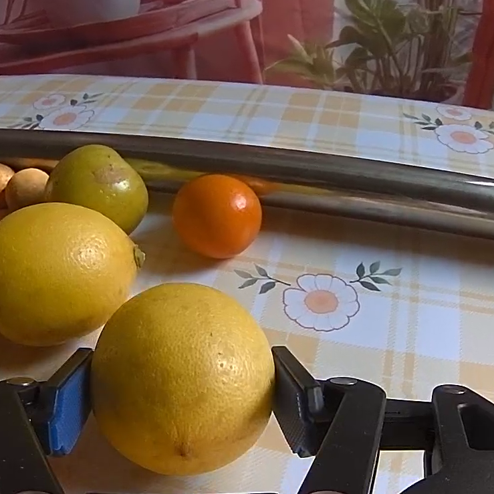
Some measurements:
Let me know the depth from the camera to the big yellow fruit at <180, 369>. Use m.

0.108

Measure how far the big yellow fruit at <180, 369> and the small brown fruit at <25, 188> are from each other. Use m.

0.170

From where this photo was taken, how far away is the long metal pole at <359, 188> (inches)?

8.3

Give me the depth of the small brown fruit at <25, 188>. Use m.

0.247

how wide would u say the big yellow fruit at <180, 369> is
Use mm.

44

